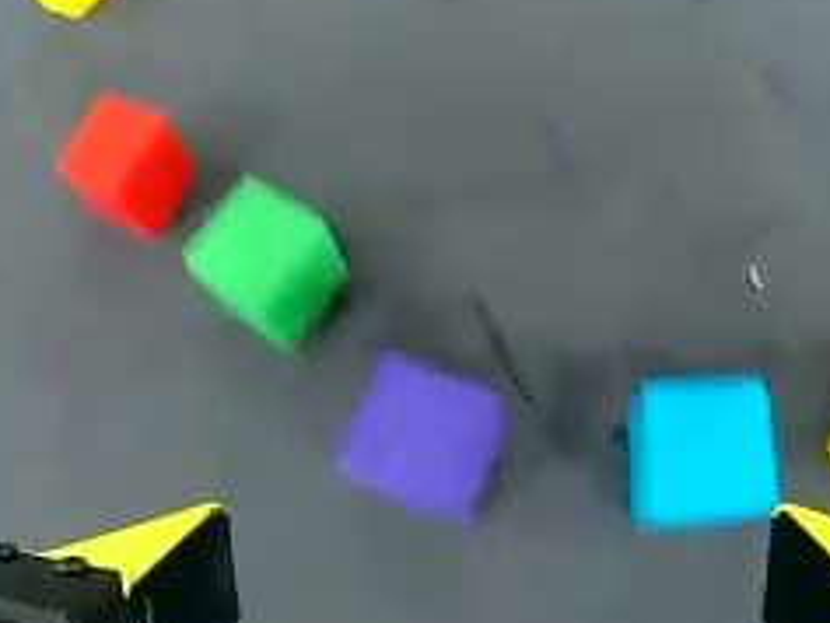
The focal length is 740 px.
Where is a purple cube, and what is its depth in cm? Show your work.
Position in the image: (422, 439)
Edges: (360, 415), (491, 463)
Size in the image = √((491 - 360)² + (463 - 415)²) = 140 px
True size ≈ 3.2 cm
Depth = focal length · true size / size in the image = 740 · 3.2 / 140 = 16.9 cm
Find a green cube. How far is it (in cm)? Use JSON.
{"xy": [267, 257], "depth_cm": 18.3}
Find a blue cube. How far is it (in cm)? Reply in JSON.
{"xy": [702, 432], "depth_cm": 16.2}
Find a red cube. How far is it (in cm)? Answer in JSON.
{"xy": [127, 162], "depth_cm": 19.8}
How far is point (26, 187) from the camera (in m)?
0.232
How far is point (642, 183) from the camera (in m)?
0.228
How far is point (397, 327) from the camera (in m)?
0.207
